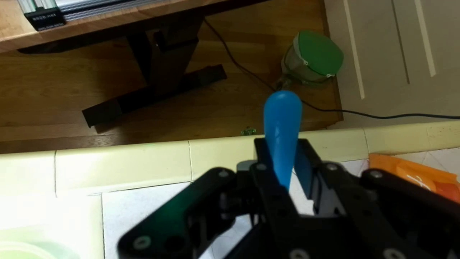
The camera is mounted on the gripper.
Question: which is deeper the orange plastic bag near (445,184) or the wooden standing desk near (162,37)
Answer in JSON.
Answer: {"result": "wooden standing desk"}

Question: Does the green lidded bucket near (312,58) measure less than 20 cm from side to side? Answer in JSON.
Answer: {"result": false}

